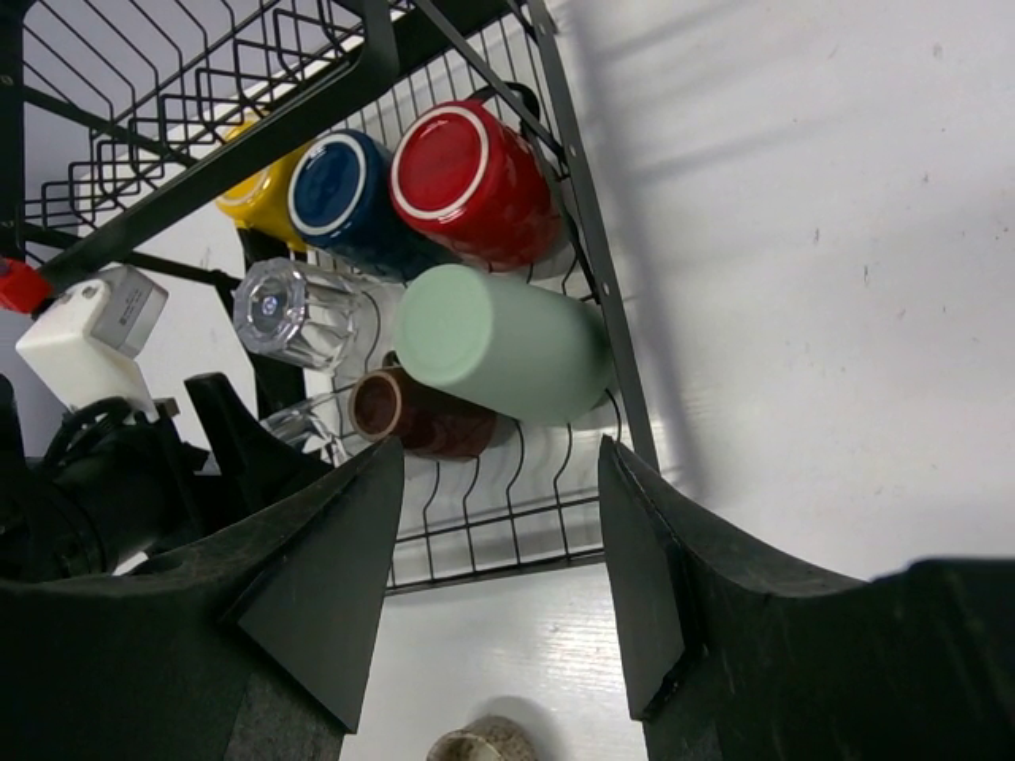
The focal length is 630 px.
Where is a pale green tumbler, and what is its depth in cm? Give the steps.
Pixel: (513, 347)
Edges: (482, 405), (524, 284)
Apparent size = sqrt((524 - 482)^2 + (405 - 284)^2) = 128 px
True size ≈ 6.6 cm
Distance from the camera = focal length * true size / apparent size = 630 * 6.6 / 128 = 32.5 cm
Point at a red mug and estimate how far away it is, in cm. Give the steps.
Pixel: (470, 189)
Edges: (404, 220), (534, 162)
Apparent size = sqrt((534 - 404)^2 + (220 - 162)^2) = 142 px
True size ≈ 8.6 cm
Distance from the camera = focal length * true size / apparent size = 630 * 8.6 / 142 = 38.2 cm
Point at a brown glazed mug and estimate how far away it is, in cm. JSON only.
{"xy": [435, 424], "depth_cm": 37.9}
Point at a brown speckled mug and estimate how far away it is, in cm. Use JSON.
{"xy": [492, 738], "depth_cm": 40.4}
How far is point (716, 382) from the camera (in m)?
0.39
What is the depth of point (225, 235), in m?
0.63
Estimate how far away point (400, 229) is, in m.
0.42
